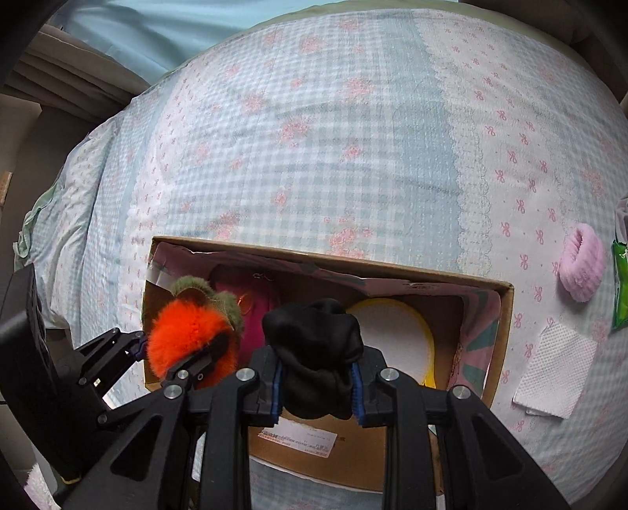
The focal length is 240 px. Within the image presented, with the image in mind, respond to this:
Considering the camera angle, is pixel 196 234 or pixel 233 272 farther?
pixel 196 234

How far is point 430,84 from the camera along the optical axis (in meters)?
0.221

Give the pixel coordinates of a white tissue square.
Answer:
[554,372]

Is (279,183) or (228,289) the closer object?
(228,289)

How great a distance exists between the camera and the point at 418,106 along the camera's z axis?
8.93 inches

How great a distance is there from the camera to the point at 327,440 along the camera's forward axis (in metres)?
0.176

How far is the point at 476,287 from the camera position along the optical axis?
4.96 inches

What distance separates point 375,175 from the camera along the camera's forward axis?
0.243 m

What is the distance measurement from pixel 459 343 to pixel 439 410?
0.159 meters

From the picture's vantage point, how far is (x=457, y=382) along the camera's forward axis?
16.5 centimetres

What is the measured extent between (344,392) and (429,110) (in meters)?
0.305

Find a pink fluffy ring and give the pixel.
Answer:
(581, 266)

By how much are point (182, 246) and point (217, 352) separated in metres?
0.115

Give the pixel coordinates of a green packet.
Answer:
[620, 286]

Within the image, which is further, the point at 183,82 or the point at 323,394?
the point at 183,82

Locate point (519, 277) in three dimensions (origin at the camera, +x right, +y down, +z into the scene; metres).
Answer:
(0.213, 0.009, 0.183)

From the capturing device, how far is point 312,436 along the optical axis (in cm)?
18.0

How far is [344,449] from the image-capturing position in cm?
16.5

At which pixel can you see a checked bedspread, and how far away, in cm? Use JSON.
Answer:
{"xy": [353, 137], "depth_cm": 25.4}

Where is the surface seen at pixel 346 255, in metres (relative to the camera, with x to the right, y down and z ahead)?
(0.033, -0.014, 0.250)

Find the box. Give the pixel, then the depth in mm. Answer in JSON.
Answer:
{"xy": [506, 321], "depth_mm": 110}

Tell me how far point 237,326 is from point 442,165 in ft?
0.832
